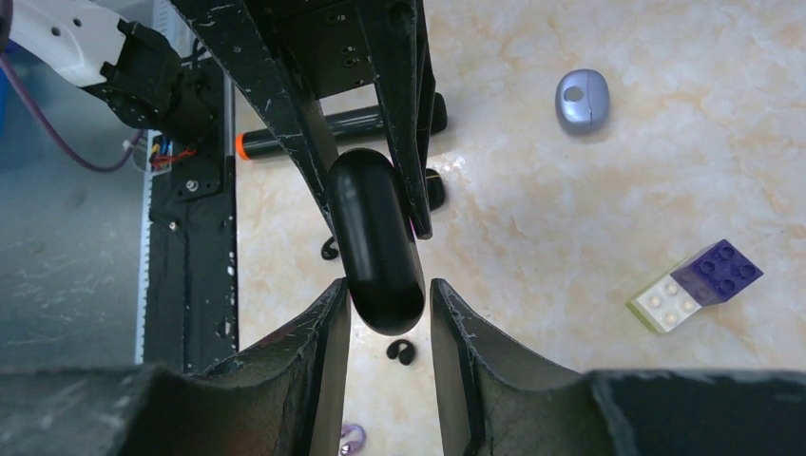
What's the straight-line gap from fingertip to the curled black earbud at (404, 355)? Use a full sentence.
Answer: The curled black earbud at (404, 355) sits 253 mm from the gripper's fingertips.
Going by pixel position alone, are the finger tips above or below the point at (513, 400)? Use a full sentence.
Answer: In the image, the finger tips are above the point at (513, 400).
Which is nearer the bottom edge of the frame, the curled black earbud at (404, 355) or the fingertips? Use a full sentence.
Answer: The curled black earbud at (404, 355) is nearer the bottom of the frame than the fingertips.
